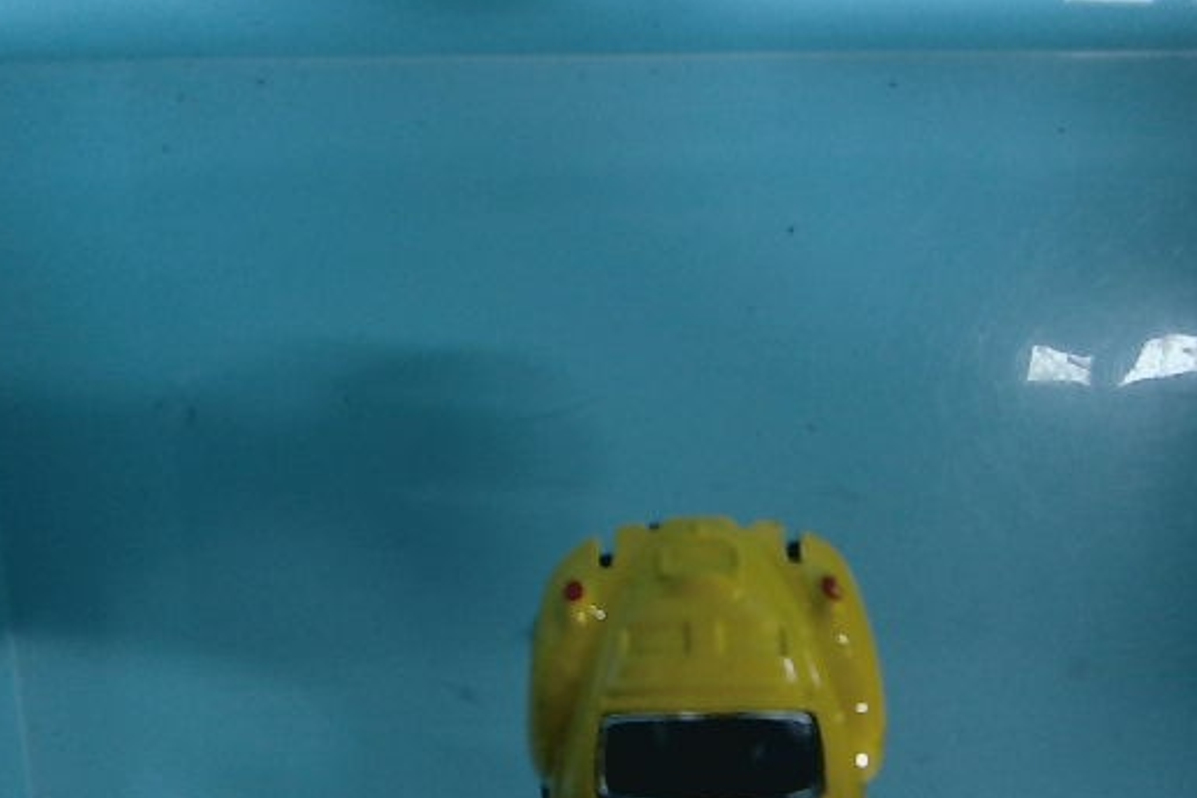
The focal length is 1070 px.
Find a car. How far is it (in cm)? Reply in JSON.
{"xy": [708, 704], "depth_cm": 11.7}
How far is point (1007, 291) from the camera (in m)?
0.208
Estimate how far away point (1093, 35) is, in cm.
19.2
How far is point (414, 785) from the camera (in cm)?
22.4
